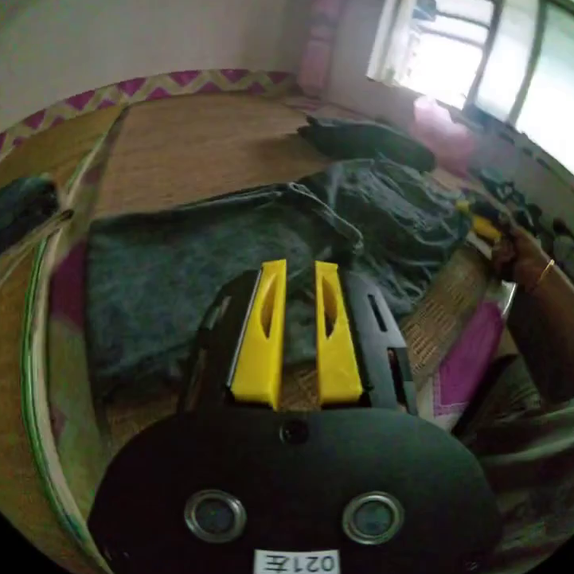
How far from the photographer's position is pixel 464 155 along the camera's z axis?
781mm

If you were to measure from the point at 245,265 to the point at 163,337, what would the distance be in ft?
0.475

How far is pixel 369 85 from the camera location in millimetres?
1207

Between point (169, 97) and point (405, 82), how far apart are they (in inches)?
72.83

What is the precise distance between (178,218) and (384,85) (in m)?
1.821

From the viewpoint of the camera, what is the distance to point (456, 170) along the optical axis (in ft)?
2.773

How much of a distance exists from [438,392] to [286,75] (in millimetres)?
2457

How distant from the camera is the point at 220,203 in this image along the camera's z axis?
0.349m

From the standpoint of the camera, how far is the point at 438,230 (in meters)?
0.408

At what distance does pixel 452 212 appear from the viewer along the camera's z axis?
448 mm

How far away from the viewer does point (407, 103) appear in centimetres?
113.0

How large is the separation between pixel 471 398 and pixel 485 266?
34.3 cm

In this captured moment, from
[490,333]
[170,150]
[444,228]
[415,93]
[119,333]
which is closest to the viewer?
[119,333]

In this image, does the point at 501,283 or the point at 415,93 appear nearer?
the point at 501,283

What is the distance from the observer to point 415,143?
62.1 cm

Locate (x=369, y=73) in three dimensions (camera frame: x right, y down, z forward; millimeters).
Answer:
(597, -1593, 1136)

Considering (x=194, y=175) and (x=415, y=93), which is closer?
(x=194, y=175)

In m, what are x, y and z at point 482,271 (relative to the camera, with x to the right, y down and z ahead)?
(0.445, -0.023, 0.396)

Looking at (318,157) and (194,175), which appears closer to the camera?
(194,175)

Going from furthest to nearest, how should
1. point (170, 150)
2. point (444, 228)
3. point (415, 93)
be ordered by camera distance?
1. point (415, 93)
2. point (170, 150)
3. point (444, 228)

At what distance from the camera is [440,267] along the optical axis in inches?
14.12

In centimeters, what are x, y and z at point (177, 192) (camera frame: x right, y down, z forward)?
(-23.9, -19.7, 42.8)

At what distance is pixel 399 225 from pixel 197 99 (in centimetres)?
164.0
